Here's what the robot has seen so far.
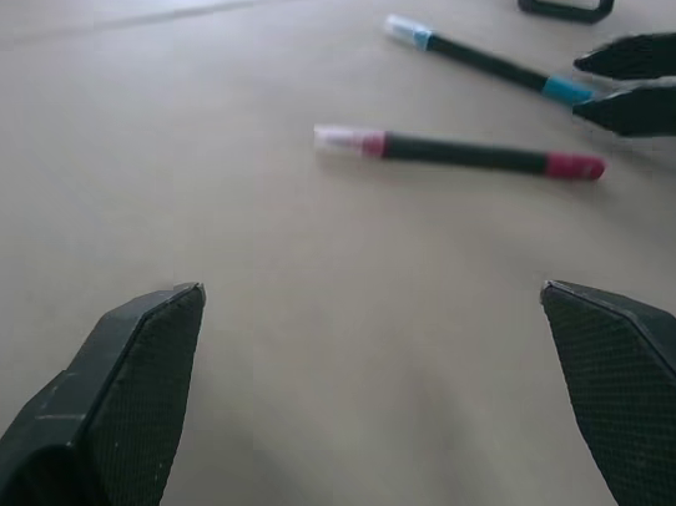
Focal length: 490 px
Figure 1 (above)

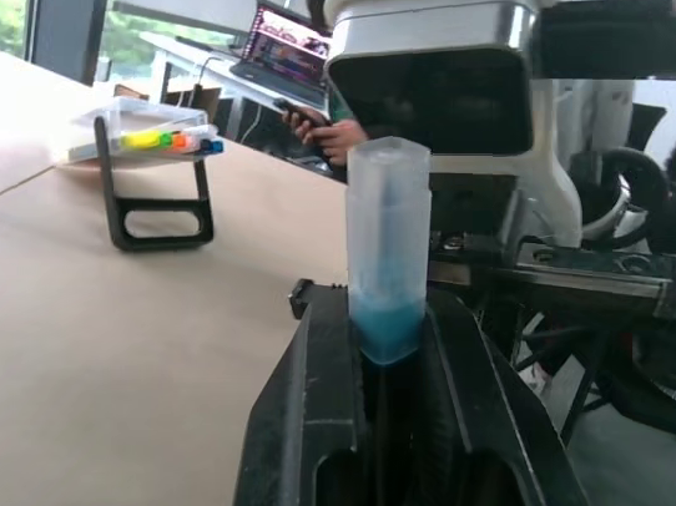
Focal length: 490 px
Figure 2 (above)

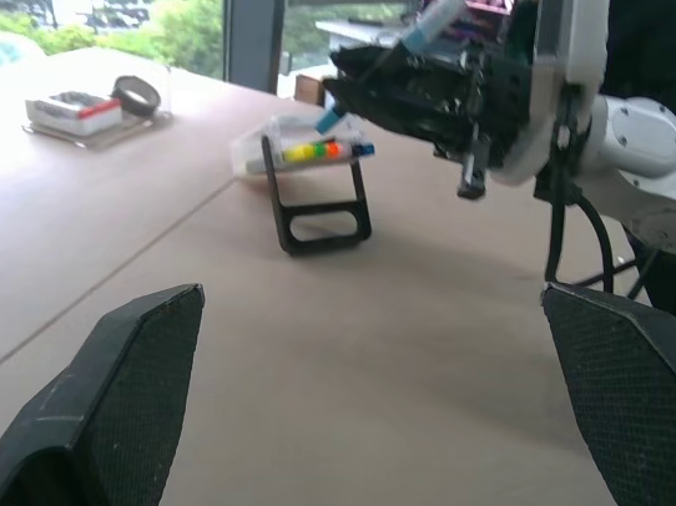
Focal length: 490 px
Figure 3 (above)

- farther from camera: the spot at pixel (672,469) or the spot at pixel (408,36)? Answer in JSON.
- {"result": "spot at pixel (408,36)"}
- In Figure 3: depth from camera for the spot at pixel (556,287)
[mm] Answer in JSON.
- {"result_mm": 97}
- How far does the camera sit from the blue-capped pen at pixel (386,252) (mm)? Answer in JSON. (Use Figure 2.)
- {"result_mm": 71}
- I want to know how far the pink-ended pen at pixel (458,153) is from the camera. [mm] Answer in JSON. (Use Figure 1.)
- {"result_mm": 217}
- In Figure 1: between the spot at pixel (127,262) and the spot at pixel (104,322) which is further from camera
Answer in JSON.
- {"result": "spot at pixel (127,262)"}
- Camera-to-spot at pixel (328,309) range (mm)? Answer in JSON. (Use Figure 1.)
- {"result_mm": 149}
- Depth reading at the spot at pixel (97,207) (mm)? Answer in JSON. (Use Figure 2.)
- {"result_mm": 363}
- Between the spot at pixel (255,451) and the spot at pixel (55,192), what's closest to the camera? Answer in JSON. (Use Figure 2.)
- {"result": "spot at pixel (255,451)"}
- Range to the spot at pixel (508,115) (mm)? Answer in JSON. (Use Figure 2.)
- {"result_mm": 103}
